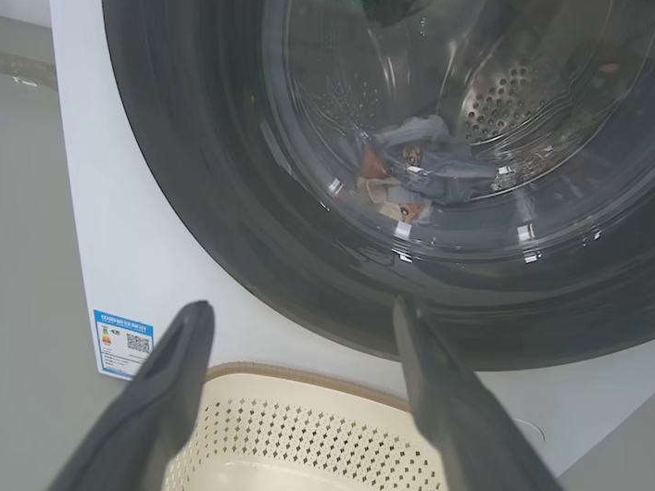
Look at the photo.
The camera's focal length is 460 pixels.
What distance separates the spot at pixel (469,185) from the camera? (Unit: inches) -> 15.1
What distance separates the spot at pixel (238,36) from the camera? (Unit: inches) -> 11.1
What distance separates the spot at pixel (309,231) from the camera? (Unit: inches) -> 13.4
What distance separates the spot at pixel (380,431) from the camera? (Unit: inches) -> 18.1
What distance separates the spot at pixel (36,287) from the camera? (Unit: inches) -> 23.6
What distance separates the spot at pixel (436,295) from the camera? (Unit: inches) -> 13.8
